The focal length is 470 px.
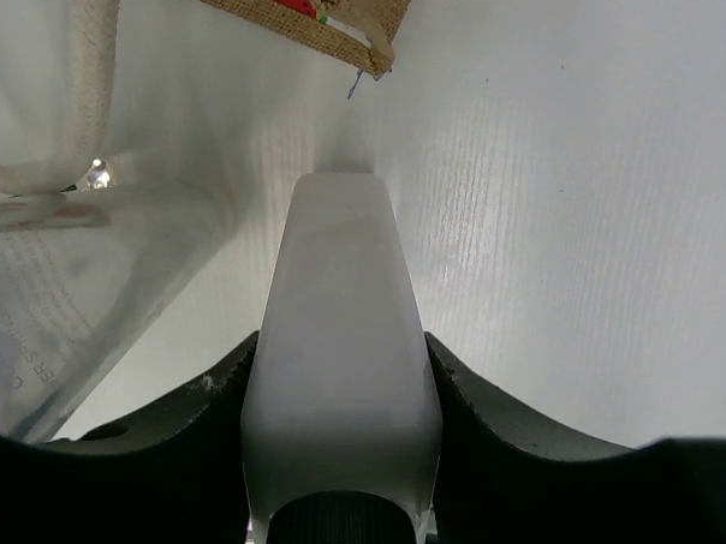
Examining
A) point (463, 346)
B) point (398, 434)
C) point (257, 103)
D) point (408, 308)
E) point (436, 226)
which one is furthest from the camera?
point (463, 346)

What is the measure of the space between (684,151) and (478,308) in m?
0.14

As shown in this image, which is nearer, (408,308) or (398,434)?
(398,434)

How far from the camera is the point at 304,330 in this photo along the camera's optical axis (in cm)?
11.8

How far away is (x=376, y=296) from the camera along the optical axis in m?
0.14

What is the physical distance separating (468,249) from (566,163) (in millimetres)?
70

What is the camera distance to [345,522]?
0.09 m

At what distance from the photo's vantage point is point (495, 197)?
0.870 feet

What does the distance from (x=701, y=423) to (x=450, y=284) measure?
19.7cm

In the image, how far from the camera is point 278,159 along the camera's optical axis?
260 millimetres

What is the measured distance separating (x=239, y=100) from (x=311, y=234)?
0.12 meters

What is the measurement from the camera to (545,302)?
0.935ft

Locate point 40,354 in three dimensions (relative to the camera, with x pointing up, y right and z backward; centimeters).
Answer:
(-2.2, -8.6, -12.2)

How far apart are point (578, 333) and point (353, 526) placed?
0.24 m

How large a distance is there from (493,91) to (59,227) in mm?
209

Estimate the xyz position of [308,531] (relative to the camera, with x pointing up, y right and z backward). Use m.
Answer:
(-0.049, -0.010, -0.087)

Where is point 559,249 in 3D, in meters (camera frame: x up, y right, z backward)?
(0.013, 0.114, -0.274)

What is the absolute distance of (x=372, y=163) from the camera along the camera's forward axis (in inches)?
10.24

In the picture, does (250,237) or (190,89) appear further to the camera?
(250,237)

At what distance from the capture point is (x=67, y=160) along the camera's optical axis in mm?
139

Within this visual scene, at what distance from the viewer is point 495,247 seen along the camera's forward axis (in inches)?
10.81

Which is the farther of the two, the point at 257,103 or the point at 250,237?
the point at 250,237

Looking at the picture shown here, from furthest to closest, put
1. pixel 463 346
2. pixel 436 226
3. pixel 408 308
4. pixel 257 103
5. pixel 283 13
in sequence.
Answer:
1. pixel 463 346
2. pixel 436 226
3. pixel 257 103
4. pixel 283 13
5. pixel 408 308
